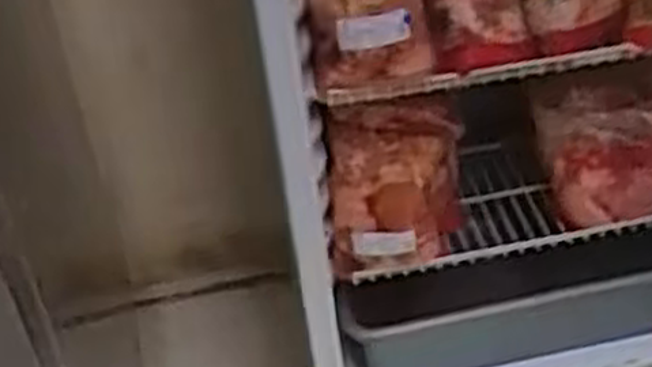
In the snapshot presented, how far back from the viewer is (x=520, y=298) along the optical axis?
4.254 ft

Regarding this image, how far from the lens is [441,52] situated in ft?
3.456

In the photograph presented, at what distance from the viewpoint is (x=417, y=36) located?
3.385 ft

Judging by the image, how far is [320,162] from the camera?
3.906 ft

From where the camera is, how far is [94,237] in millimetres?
2063

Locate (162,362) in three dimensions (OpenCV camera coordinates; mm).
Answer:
(-296, 327, 1975)

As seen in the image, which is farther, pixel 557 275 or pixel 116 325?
pixel 116 325

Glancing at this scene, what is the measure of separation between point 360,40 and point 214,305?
1098mm

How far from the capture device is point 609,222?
1.270 meters

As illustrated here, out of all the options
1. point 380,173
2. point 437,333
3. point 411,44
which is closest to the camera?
point 411,44

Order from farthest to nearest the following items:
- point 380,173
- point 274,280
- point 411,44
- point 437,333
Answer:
point 274,280
point 437,333
point 380,173
point 411,44

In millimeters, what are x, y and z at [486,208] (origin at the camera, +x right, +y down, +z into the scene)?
(204, 32, 1329)

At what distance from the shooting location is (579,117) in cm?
120.8

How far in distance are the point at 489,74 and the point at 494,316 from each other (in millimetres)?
363

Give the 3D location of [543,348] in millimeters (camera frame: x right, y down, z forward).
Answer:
(287, 218, 1375)

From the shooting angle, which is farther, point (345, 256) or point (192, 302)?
point (192, 302)

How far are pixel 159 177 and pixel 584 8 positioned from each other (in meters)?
1.071

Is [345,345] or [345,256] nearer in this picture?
[345,256]

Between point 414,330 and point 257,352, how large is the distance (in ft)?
2.282

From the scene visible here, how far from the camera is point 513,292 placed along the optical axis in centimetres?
129.3

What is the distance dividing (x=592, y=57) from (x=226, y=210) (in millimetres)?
975

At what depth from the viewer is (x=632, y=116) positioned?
3.981 feet

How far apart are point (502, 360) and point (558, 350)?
76 millimetres
